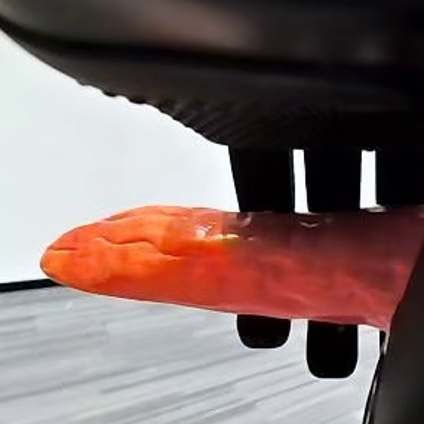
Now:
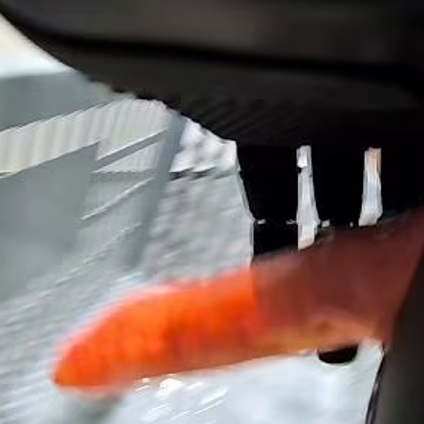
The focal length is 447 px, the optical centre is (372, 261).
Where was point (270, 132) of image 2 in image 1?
on the gripper
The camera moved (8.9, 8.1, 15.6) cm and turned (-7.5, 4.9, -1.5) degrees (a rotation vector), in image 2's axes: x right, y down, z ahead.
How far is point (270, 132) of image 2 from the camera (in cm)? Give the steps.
Match in image 1: it moves with the camera, so can't triangulate
Estimated depth ≈ 7.7 cm
